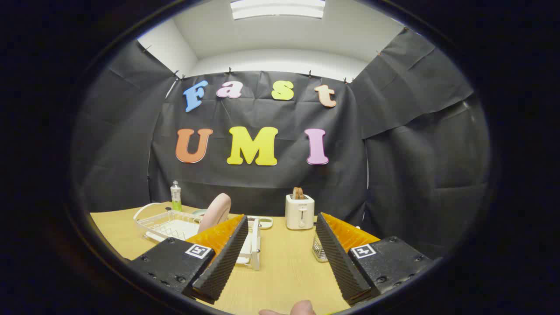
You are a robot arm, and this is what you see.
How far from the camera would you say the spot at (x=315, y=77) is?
Roughly 111.7 cm

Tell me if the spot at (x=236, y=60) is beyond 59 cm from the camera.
Yep

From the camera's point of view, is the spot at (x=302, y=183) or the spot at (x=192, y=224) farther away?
The spot at (x=302, y=183)

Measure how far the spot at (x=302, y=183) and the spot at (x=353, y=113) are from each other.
Roughly 80.2 cm

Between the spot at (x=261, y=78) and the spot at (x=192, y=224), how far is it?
Roughly 129.9 cm

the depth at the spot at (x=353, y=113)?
Roughly 104.5 cm

